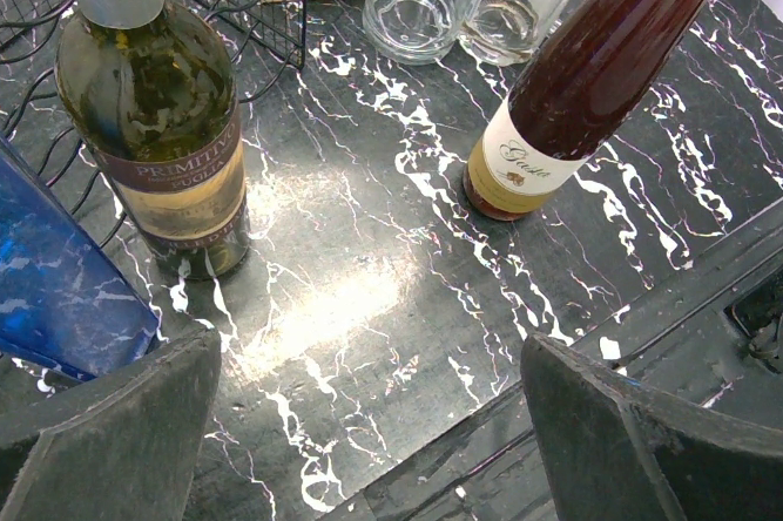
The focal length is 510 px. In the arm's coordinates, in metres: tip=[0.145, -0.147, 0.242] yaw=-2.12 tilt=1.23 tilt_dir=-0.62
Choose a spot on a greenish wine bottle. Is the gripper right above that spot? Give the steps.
Greenish wine bottle: pixel (142, 70)
Going straight down, the gripper lands at: (313, 415)
Offset right in the picture: about -0.085 m
Offset up in the picture: about 0.110 m
Picture right, in the arm's axes = (cos(yaw), sin(yaw)) = (cos(-2.12), sin(-2.12)) = (-0.522, -0.853)
Picture up, in the arm's axes = (-sin(yaw), cos(yaw)) = (0.853, -0.522)
Move = offset right * picture right + offset up * picture up = -0.085 * (-0.522, -0.853) + 0.110 * (0.853, -0.522) = (0.138, 0.015) m
Target = tip + move = (0.145, -0.147) + (0.138, 0.015) = (0.283, -0.132) m
Distance to move = sqrt(0.138^2 + 0.015^2) = 0.139 m
Lined up (within 0.02 m)? 0.139 >= 0.02, so no
